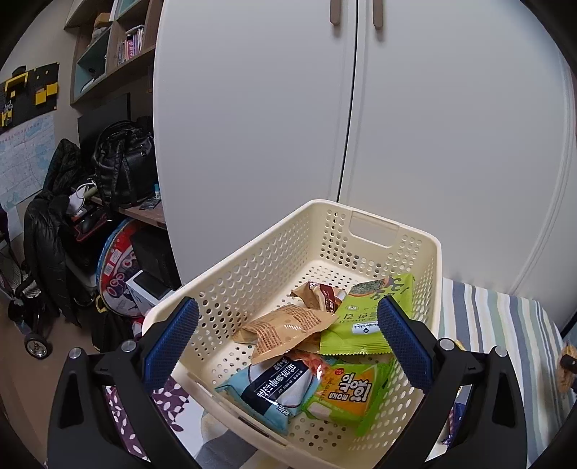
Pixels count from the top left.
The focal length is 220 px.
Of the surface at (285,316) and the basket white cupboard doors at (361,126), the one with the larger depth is the basket white cupboard doors at (361,126).
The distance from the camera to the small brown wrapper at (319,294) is 237 millimeters.
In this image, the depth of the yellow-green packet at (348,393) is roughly 148 millimeters.
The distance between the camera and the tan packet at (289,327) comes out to 175 millimeters.
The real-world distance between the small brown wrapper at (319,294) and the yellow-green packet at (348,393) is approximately 114 millimeters.
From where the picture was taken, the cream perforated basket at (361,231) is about 306 millimeters away.
